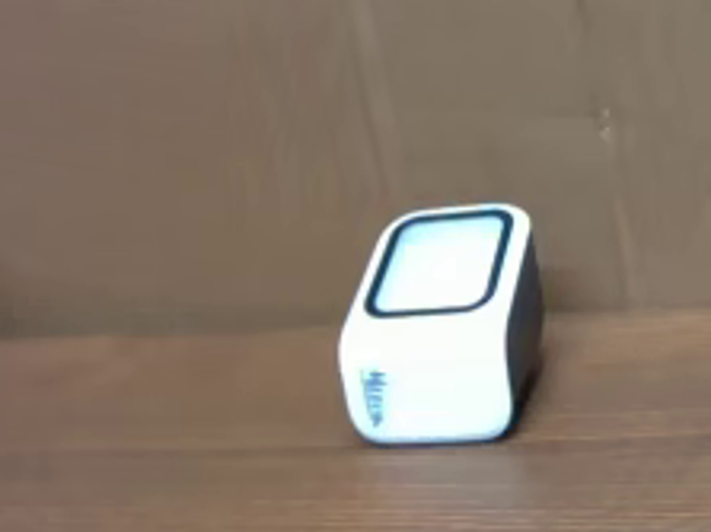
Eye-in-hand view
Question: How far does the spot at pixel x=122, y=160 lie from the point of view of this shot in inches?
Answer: 30.9 inches

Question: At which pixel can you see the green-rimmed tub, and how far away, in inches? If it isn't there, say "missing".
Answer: missing

